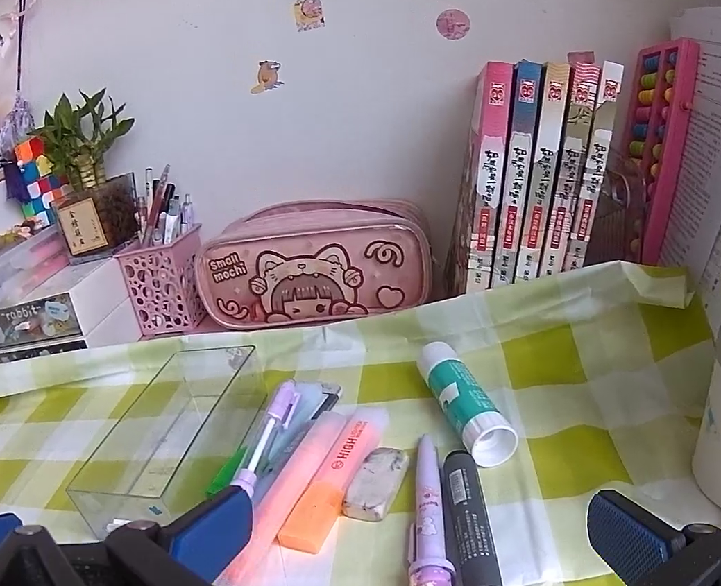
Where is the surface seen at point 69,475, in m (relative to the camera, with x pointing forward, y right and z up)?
(0.334, -0.229, -0.129)

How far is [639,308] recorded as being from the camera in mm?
350

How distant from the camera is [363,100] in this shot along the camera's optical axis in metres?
0.502

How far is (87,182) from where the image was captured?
1.655 ft

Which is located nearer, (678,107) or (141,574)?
(141,574)

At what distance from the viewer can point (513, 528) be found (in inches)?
9.27

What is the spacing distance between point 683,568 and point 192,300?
0.544m

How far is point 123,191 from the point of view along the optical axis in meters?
0.535

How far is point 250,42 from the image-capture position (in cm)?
48.9

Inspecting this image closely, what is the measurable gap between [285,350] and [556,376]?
0.231 metres

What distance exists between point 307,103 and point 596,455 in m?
0.423

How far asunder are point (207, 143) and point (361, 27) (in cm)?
20.3

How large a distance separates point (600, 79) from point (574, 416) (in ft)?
0.771

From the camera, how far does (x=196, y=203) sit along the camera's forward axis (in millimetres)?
561

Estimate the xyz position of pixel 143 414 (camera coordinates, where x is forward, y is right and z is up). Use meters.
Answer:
(0.401, -0.186, -0.096)

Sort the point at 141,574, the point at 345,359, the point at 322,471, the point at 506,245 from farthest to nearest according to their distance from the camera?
the point at 345,359 → the point at 506,245 → the point at 322,471 → the point at 141,574

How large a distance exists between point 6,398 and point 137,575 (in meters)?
0.544

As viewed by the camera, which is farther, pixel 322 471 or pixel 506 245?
pixel 506 245

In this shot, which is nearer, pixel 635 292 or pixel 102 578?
pixel 102 578

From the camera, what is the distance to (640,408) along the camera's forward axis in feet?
0.990

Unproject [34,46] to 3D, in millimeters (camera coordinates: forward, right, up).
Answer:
(486, -401, 315)

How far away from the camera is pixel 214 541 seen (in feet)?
0.340

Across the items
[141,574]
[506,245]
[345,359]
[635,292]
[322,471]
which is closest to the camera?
[141,574]
